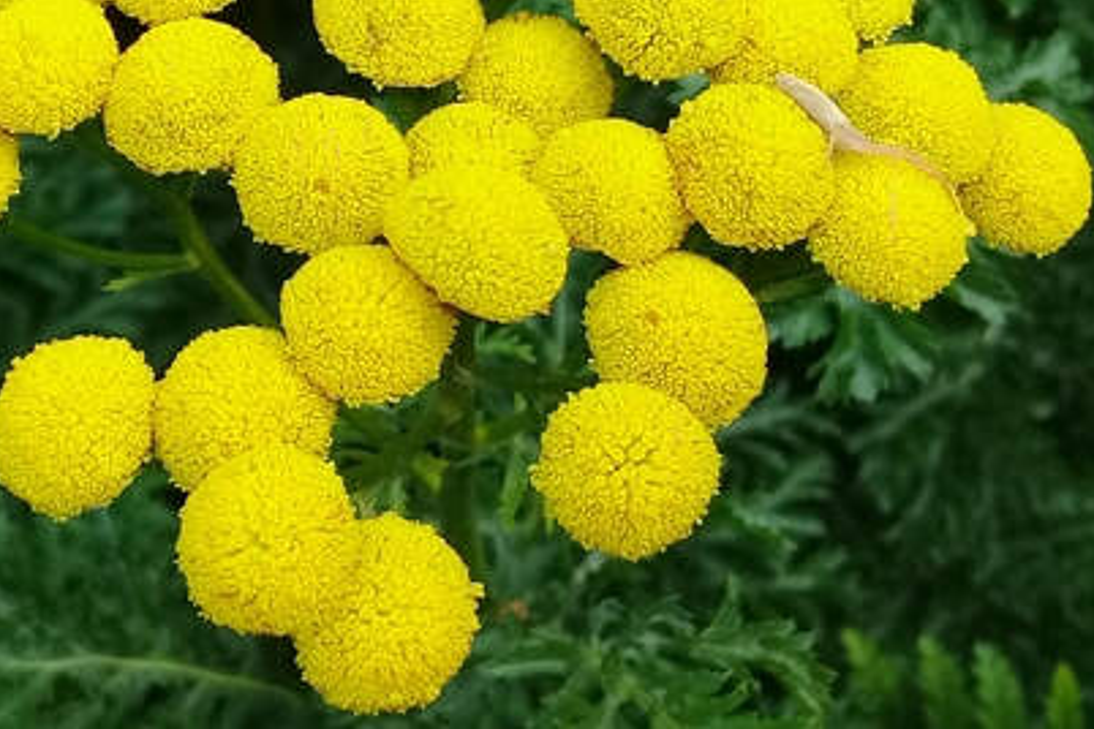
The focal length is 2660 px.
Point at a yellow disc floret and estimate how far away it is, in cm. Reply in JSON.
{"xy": [395, 624], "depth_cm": 13.8}
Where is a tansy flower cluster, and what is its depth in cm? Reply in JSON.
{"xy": [428, 189], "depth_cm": 14.0}
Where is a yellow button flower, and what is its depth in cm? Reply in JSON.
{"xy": [627, 469], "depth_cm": 13.8}
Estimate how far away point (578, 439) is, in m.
0.140
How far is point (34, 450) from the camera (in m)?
0.142
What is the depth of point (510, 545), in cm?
19.7
